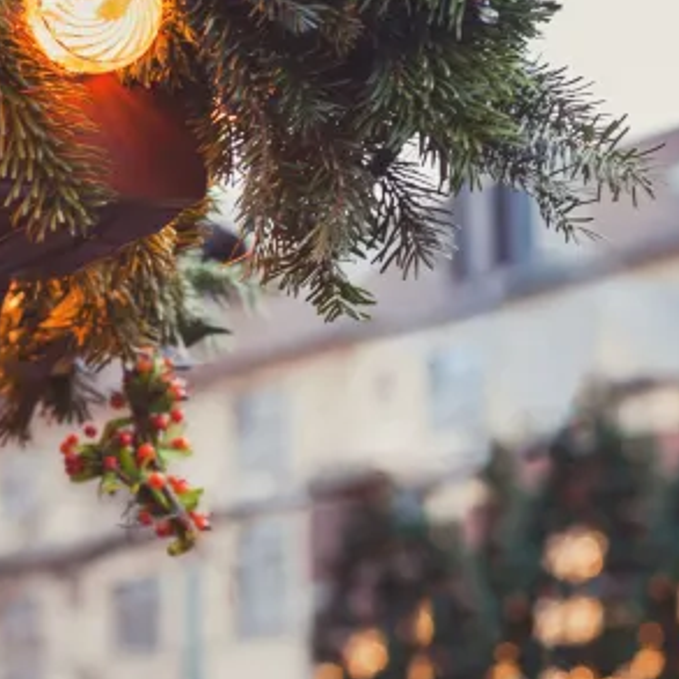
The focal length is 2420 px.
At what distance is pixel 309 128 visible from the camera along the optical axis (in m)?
2.57

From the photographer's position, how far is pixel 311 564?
86.0 feet

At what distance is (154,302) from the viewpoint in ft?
10.1

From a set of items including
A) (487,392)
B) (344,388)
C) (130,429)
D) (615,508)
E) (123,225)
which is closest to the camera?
(123,225)

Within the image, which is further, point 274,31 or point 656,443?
point 656,443

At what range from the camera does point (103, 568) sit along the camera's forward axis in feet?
105

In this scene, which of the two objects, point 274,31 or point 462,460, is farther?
point 462,460

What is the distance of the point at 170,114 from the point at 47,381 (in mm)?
901

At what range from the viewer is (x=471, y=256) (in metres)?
17.5

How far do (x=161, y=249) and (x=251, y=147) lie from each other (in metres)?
0.43

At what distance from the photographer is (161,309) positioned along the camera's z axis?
3.10 meters

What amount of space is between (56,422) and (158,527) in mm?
343

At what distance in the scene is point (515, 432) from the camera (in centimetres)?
1972

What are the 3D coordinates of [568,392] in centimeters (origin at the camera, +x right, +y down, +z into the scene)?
(189, 44, 1997)

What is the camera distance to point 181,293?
3.30 m

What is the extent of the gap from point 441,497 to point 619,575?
4.64 meters

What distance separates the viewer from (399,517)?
19098 millimetres

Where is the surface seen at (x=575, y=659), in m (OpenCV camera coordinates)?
(1.69, 2.29, 17.29)

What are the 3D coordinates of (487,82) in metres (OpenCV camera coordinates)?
(0.16, -0.27, 2.56)

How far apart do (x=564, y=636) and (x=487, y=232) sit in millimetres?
6673

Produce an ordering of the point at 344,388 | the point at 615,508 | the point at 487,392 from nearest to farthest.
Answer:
1. the point at 615,508
2. the point at 487,392
3. the point at 344,388

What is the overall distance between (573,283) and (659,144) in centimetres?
1778

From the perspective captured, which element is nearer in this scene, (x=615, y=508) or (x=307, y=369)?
(x=615, y=508)
